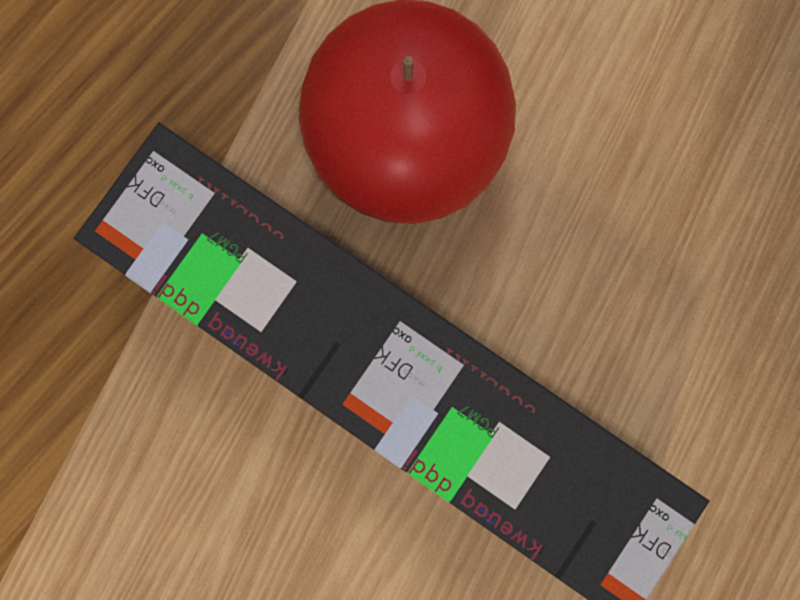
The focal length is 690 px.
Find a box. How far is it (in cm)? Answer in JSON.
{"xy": [392, 371], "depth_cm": 20.7}
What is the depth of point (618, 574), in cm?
20.2
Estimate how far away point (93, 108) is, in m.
0.253
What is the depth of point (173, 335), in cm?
24.6
